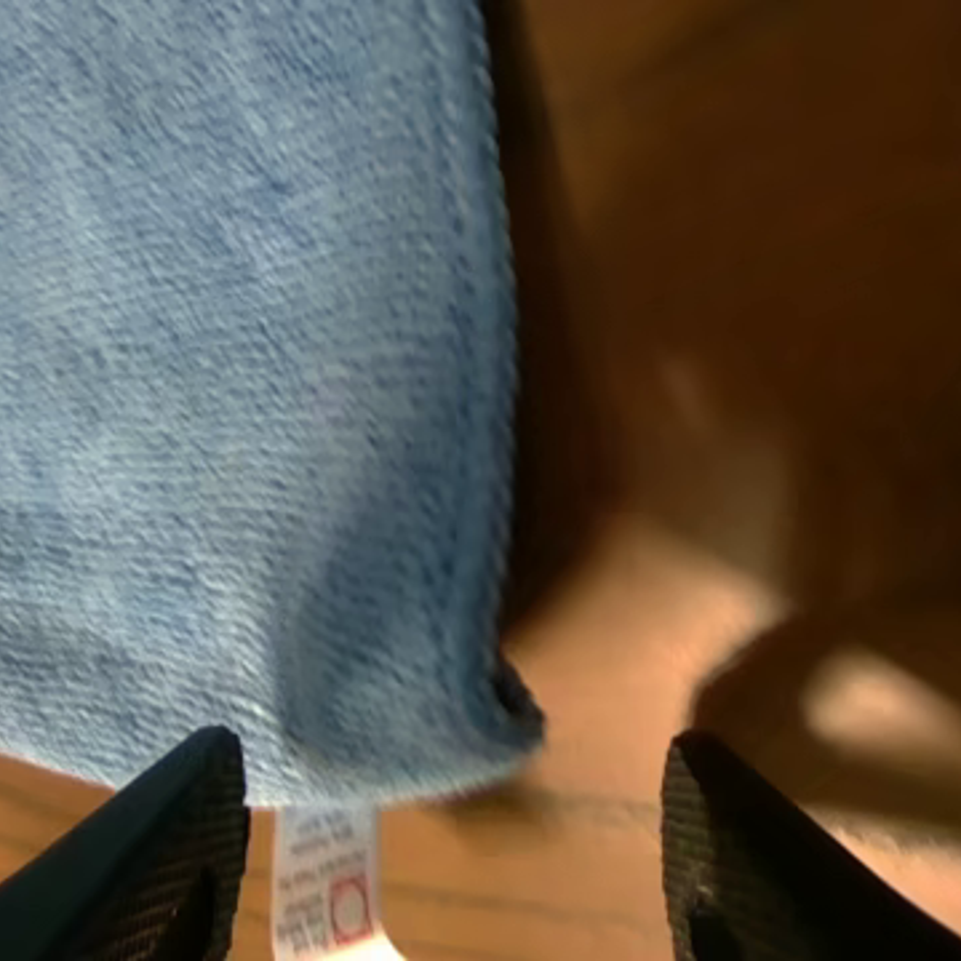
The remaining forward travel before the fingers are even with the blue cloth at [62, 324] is 4.4 cm.
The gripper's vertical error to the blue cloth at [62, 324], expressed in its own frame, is 4.1 cm up.
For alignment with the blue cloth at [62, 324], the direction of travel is left.
